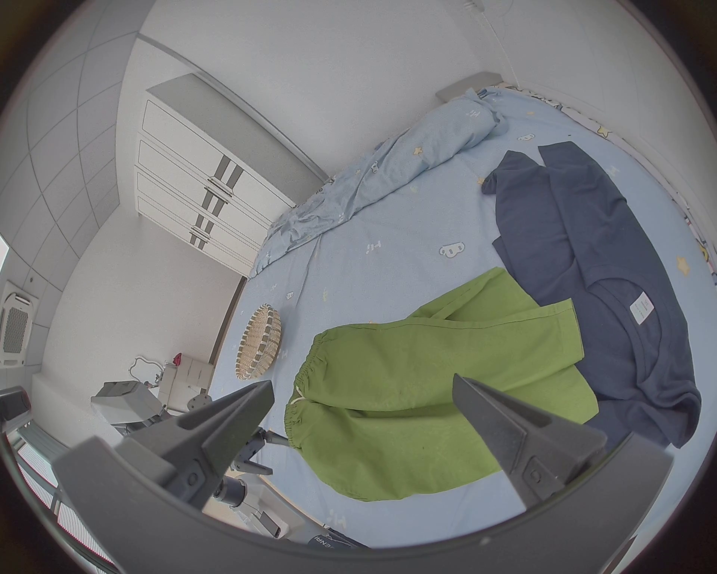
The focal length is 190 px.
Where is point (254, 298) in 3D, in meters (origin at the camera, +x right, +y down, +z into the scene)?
(-0.608, 0.066, 1.052)

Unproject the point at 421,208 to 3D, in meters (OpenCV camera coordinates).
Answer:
(0.171, -0.211, 0.480)

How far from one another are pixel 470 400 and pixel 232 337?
1.294m

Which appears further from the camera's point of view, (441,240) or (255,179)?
(255,179)

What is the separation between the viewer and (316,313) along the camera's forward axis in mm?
562

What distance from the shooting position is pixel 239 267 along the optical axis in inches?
87.59

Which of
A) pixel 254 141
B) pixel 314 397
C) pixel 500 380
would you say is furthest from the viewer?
pixel 254 141

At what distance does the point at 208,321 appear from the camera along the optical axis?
108.23 inches

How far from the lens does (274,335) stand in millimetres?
564

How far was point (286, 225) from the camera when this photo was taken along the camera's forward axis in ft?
3.388

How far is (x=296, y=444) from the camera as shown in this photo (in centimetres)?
29.4

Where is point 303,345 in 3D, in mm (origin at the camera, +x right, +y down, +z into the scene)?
(-155, 167, 529)

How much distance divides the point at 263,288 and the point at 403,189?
874mm

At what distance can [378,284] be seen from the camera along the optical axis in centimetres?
45.4

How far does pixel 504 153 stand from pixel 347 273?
54.9 centimetres

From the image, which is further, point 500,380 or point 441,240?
point 441,240

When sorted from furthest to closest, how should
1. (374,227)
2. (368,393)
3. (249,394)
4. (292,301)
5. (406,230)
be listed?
(292,301)
(374,227)
(406,230)
(368,393)
(249,394)

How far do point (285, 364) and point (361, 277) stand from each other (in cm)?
34.6

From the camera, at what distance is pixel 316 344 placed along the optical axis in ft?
1.534

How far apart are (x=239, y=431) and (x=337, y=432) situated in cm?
30.9

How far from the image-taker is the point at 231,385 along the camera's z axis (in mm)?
741

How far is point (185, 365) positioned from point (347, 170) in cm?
334.9

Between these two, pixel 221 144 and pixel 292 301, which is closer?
pixel 292 301
